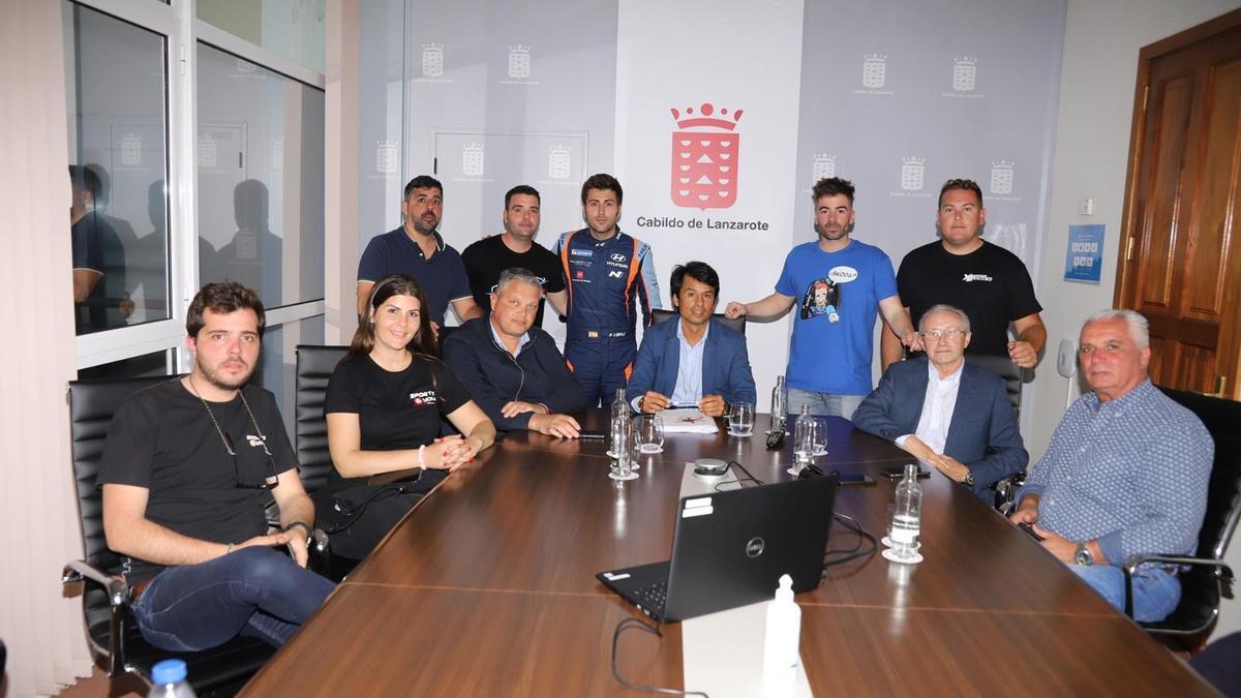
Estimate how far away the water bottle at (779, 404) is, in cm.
339.5
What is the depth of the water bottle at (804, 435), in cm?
292.0
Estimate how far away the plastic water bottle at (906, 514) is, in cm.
208.8
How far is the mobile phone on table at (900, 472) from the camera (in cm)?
280.4
